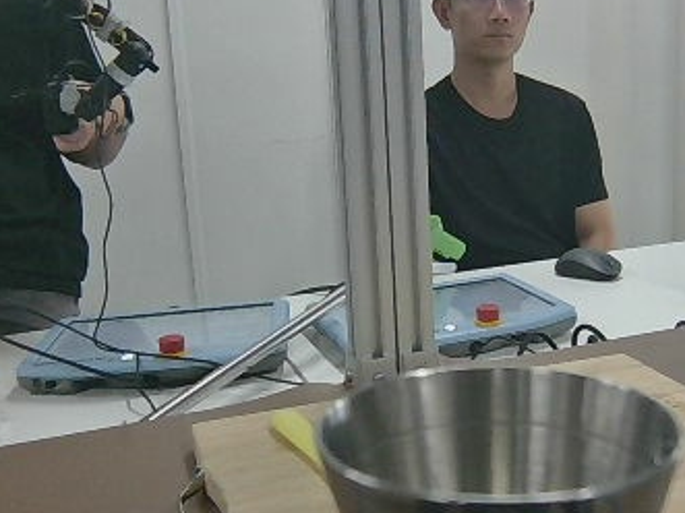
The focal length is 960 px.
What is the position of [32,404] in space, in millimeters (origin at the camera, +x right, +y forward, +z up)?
(-329, 1054, -158)

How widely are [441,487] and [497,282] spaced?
1.159m

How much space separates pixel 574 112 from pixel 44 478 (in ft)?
4.923

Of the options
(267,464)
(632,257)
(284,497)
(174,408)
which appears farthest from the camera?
(632,257)

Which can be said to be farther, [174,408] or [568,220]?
[568,220]

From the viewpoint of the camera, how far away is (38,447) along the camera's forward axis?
2.194ft

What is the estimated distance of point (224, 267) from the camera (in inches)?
104.45

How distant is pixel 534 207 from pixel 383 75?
4.073 ft

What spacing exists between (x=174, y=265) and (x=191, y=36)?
23.60 inches

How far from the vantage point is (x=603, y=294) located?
52.13 inches

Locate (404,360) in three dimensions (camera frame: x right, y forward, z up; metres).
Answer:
(0.047, 0.719, -0.078)

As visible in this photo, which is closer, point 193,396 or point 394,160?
point 394,160

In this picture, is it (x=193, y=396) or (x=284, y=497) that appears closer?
(x=284, y=497)

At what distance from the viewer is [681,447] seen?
0.121 metres

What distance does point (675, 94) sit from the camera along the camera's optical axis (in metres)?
2.619

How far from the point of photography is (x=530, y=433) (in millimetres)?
156

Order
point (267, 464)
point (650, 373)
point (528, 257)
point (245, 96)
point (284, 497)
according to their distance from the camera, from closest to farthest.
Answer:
point (284, 497)
point (267, 464)
point (650, 373)
point (528, 257)
point (245, 96)

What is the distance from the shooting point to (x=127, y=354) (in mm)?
1096

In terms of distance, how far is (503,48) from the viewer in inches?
71.25

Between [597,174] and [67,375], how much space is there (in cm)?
120.0

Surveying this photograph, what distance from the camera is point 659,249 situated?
1564 millimetres

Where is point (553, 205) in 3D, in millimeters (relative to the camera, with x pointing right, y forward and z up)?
(417, 1875, 100)

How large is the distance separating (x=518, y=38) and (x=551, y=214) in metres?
0.346
